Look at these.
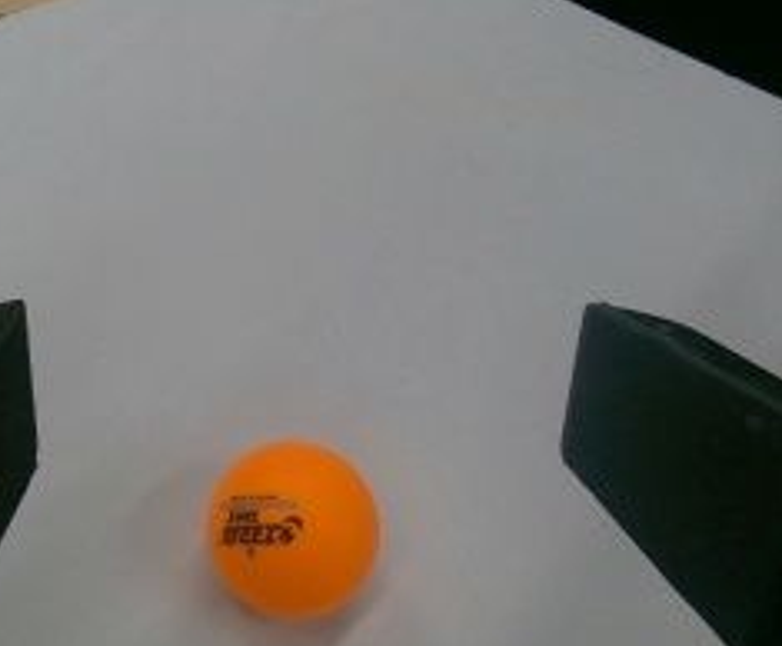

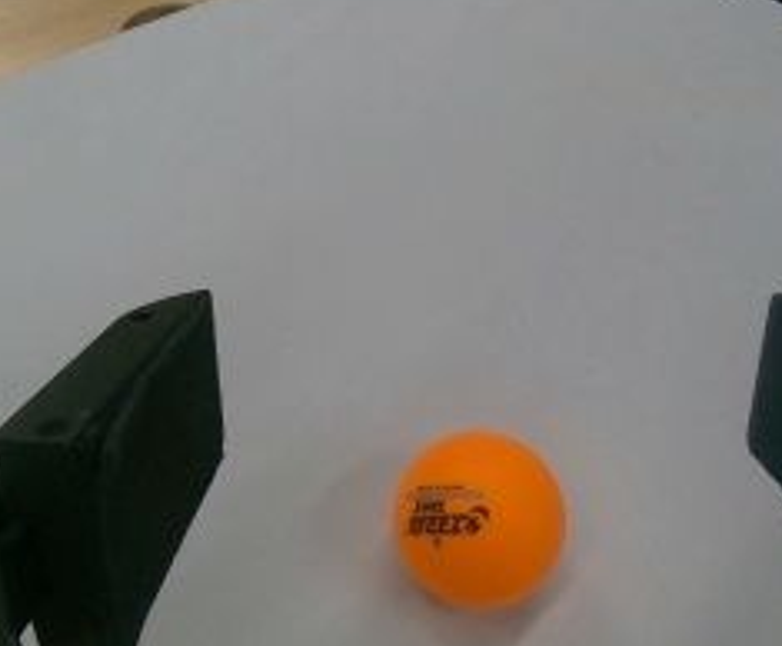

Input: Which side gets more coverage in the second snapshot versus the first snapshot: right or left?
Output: Left.
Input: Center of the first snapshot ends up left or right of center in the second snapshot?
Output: Right.
